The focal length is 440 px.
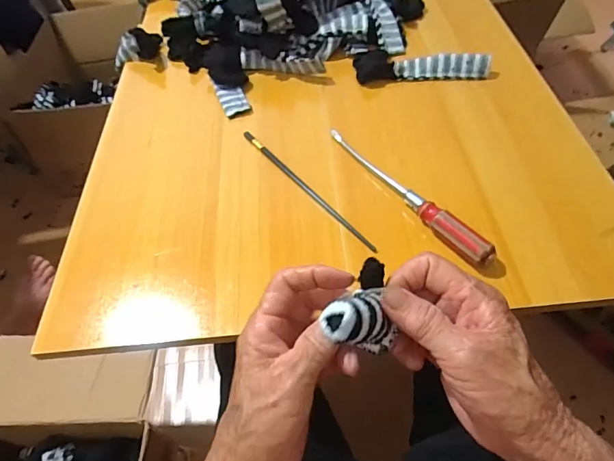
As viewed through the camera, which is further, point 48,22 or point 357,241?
point 48,22

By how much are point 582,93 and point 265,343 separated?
1.512 meters

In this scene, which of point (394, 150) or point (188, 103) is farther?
point (188, 103)

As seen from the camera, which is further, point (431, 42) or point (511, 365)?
point (431, 42)

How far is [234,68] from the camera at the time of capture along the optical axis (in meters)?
0.626

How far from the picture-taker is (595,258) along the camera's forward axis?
41.6 cm

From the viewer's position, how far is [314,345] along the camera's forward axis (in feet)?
0.871

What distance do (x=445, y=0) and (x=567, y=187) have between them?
0.436 meters

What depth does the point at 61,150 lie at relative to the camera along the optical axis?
1.143m

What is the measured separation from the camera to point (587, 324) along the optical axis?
0.797 metres

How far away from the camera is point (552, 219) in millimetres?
443

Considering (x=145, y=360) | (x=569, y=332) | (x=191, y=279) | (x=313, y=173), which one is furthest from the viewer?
(x=569, y=332)

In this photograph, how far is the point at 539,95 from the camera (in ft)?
1.824

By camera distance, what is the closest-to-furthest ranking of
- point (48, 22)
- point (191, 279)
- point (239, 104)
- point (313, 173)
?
point (191, 279) → point (313, 173) → point (239, 104) → point (48, 22)

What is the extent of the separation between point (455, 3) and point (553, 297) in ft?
1.799

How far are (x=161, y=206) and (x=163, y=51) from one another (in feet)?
1.090

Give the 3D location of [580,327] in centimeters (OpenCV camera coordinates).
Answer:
(51.0, 18.1, 81.2)

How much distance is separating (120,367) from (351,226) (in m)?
0.434

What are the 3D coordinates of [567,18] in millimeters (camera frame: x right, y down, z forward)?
(680, -553, 1136)

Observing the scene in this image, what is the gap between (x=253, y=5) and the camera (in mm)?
604

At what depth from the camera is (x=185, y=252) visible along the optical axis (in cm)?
45.8

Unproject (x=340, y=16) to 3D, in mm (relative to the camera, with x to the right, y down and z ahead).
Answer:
(50, -321, 653)

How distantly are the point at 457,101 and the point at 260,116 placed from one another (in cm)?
25.8
